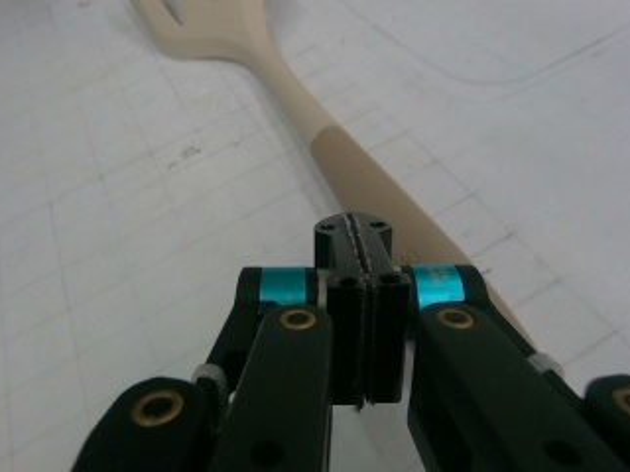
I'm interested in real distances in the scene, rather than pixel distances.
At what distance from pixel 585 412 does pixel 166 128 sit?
0.188 meters

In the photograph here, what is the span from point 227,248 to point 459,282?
0.313 feet

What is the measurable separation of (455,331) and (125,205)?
0.148 m

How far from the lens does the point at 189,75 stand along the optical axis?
21.7 centimetres

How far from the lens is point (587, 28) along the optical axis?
0.615ft

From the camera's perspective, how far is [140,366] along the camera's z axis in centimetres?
13.2

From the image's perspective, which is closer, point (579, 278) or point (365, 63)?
point (579, 278)

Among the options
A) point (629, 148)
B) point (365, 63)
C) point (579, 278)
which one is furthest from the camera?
point (365, 63)

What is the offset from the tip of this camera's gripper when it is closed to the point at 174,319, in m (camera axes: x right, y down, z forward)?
(-0.052, 0.019, 0.027)

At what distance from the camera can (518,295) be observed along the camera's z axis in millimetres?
126

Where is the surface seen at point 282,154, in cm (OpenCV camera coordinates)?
(-1.3, -3.3, 17.4)

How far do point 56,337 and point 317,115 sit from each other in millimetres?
130

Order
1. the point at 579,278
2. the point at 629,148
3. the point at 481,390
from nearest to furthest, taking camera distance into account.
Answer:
the point at 481,390 → the point at 579,278 → the point at 629,148

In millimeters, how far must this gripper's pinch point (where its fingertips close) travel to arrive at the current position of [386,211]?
37

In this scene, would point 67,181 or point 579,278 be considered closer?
point 579,278

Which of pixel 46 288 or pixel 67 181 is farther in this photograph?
pixel 67 181

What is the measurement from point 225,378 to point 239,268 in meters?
0.081

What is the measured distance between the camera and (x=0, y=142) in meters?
0.211

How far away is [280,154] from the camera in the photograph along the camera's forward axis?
0.571 ft

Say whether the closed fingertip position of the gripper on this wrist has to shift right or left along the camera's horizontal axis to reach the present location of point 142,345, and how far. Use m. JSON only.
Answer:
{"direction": "left", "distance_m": 0.062}

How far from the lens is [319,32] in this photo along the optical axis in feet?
0.720

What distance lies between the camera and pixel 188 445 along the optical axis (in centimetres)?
4.7

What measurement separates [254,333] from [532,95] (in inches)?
6.13

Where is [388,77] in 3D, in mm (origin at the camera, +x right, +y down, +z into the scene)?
(33, -71, 191)

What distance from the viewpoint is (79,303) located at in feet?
0.487

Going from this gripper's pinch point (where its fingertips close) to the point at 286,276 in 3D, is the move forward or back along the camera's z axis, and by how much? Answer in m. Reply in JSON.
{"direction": "back", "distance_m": 0.035}

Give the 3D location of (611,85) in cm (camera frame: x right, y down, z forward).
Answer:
(11.4, -5.8, 16.6)
